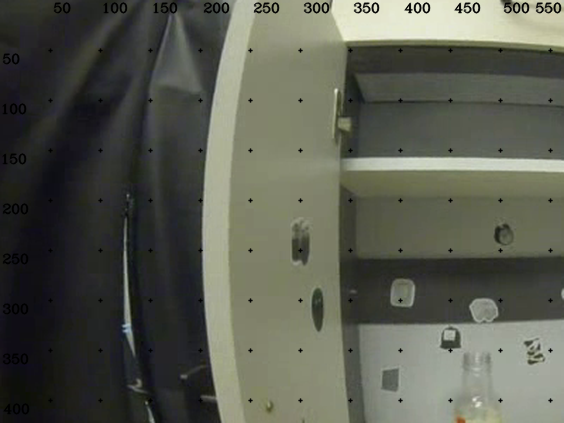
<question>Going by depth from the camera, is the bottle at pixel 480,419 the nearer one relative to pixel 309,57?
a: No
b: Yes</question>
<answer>a</answer>
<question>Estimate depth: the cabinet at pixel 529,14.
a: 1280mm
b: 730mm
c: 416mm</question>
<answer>c</answer>
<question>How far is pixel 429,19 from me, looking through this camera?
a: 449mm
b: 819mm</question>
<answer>a</answer>
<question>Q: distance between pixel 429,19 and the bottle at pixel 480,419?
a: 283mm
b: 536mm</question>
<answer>b</answer>
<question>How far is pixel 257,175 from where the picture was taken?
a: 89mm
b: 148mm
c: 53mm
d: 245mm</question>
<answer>d</answer>
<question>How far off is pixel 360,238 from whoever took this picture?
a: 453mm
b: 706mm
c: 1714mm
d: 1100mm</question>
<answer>b</answer>
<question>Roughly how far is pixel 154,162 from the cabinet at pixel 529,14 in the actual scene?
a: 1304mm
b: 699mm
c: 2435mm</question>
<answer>b</answer>
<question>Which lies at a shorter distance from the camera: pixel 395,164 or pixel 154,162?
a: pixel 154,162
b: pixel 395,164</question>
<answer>b</answer>
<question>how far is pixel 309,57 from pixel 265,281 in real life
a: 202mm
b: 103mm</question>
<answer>a</answer>
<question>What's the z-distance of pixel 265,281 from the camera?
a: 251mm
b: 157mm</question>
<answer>a</answer>
